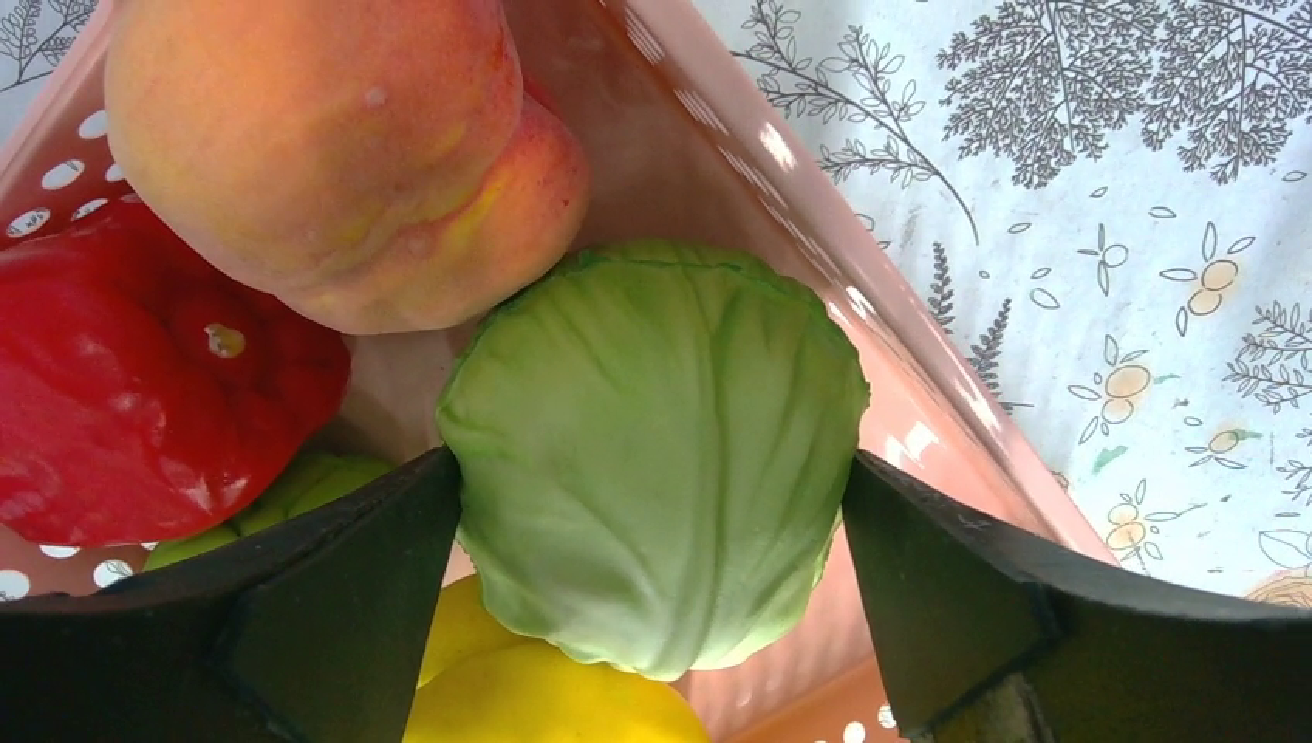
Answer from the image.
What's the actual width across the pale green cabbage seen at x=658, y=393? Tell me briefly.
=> The width of the pale green cabbage seen at x=658, y=393 is 8 cm.
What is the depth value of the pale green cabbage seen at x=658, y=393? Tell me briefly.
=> From the lens, the pale green cabbage seen at x=658, y=393 is about 12 cm away.
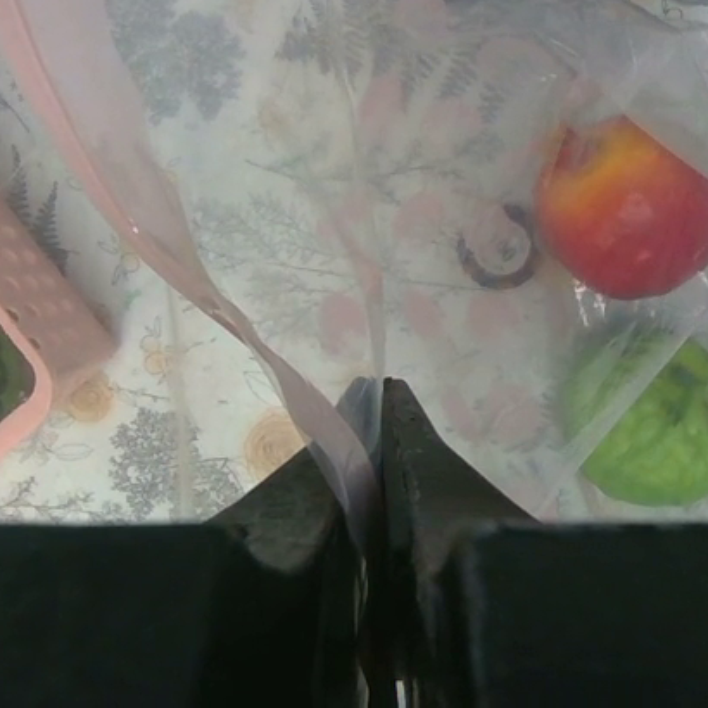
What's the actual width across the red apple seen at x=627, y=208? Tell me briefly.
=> The width of the red apple seen at x=627, y=208 is 8 cm.
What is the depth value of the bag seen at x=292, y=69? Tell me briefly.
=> From the lens, the bag seen at x=292, y=69 is about 35 cm away.
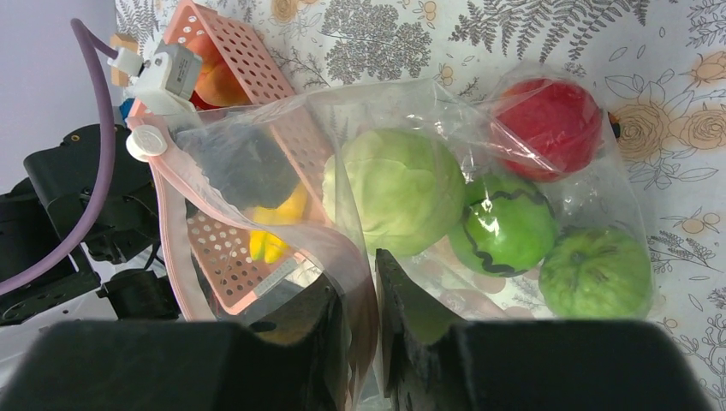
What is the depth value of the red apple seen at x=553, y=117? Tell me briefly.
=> From the lens, the red apple seen at x=553, y=117 is about 24 cm away.
